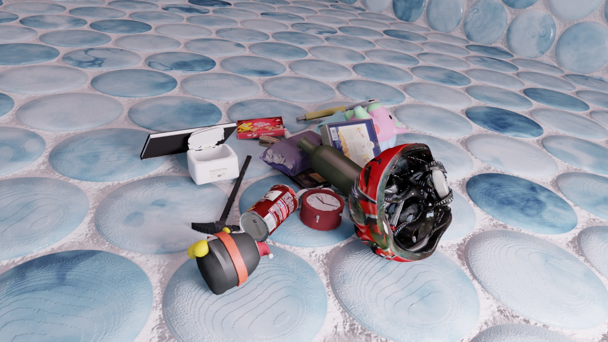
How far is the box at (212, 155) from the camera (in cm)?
100.9
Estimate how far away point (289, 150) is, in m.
1.074
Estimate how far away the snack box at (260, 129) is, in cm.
125.3
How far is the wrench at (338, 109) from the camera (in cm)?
137.6
